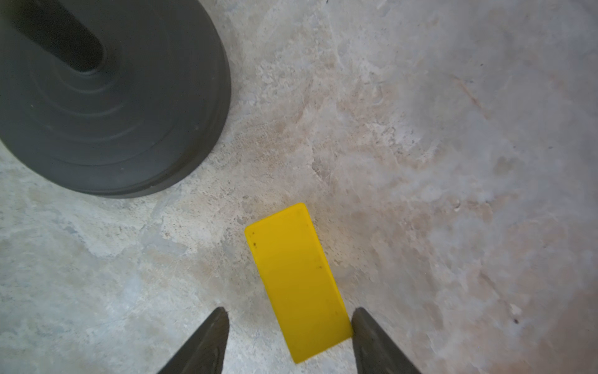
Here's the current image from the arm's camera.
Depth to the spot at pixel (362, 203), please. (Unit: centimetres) 11.6 centimeters
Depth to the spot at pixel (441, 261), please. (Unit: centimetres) 11.7 centimeters
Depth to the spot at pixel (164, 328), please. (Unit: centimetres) 10.8 centimeters
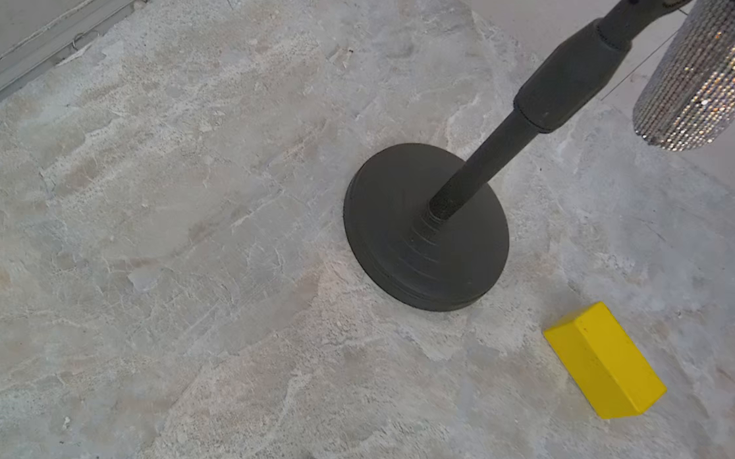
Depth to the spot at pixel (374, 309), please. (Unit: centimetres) 27.1 centimeters
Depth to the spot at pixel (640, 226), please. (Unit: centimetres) 37.9 centimeters
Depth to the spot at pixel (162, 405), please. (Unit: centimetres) 20.6 centimeters
